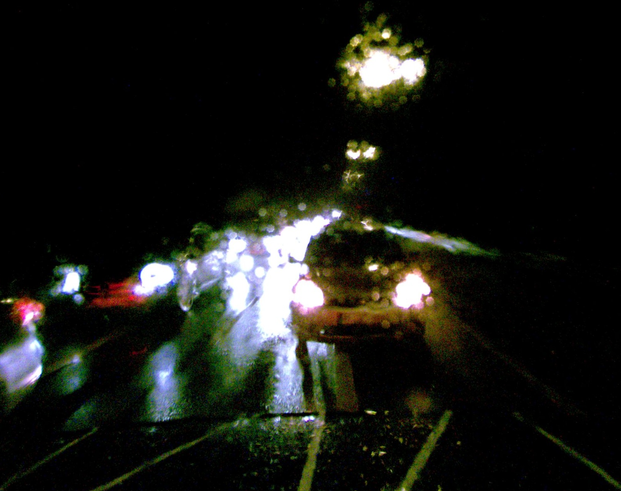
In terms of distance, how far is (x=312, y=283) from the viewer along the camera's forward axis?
185 inches

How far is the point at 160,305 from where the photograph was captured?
238 inches

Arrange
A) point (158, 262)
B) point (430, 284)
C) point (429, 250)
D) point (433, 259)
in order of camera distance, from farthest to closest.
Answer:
point (429, 250), point (433, 259), point (430, 284), point (158, 262)

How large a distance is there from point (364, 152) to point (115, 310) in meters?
48.3

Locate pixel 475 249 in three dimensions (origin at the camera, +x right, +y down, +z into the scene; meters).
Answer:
(4.23, 0.11, 9.52)

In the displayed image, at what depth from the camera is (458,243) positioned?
34.1ft

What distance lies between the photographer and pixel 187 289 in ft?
22.4

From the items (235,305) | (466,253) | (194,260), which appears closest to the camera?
(194,260)

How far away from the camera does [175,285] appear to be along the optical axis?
247 inches

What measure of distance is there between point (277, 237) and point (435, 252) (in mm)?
5807

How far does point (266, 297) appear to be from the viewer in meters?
8.29

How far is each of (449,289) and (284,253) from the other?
7354 millimetres

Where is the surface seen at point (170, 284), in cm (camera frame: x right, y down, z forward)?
(-229, 63, 629)

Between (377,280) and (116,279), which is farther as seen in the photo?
(116,279)

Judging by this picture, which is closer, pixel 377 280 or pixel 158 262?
pixel 377 280

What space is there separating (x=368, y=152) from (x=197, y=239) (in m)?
45.9

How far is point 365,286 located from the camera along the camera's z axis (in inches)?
174

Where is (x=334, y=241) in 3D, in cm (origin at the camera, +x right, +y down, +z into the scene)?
(35, -6, 567)

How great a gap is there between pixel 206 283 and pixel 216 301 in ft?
1.96

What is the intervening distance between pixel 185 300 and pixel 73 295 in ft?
5.30

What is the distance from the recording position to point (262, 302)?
7.84 meters

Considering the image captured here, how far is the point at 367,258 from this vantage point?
6165 millimetres
